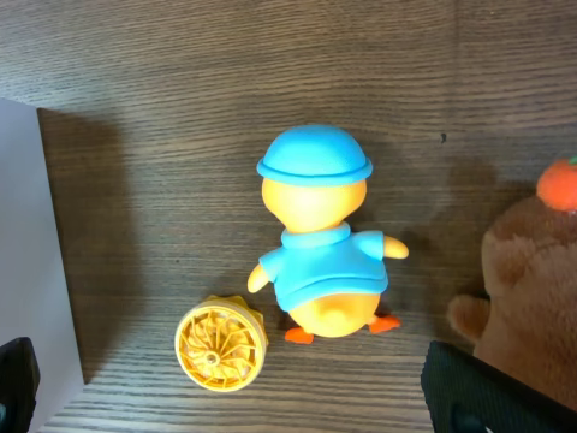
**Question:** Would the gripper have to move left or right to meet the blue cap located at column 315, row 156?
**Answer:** Right

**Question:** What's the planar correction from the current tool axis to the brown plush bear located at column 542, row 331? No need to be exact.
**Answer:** 12 cm to the right; 3 cm down

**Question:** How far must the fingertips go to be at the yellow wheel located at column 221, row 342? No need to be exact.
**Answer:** Roughly 12 cm

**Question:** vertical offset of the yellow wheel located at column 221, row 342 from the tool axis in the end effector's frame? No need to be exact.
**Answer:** 8 cm down

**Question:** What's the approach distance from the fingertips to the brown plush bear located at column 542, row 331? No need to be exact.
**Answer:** Roughly 4 cm

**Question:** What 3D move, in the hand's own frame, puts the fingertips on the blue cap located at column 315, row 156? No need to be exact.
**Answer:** 4 cm to the right; 2 cm up; 10 cm forward

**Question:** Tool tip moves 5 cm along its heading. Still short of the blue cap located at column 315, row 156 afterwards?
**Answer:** Yep

